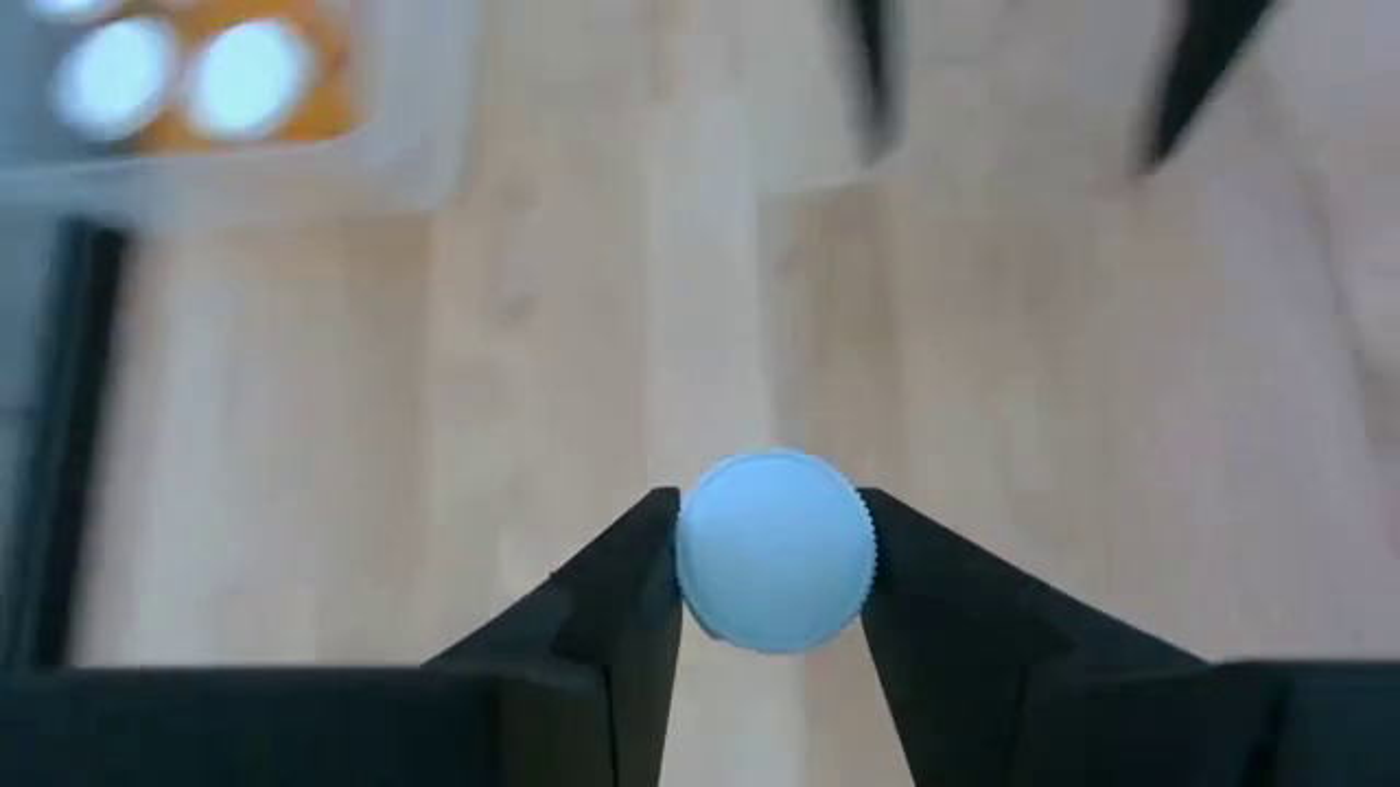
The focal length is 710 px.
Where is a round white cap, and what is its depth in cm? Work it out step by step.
Location: (775, 534)
Opposite edges: (776, 451), (776, 652)
Apparent size = 652 - 451 = 201 px
True size ~ 2.6 cm
Distance from the camera = focal length * true size / apparent size = 710 * 2.6 / 201 = 9.2 cm
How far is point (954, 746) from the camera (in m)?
0.073
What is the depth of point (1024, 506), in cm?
23.3
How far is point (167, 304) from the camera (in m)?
0.319
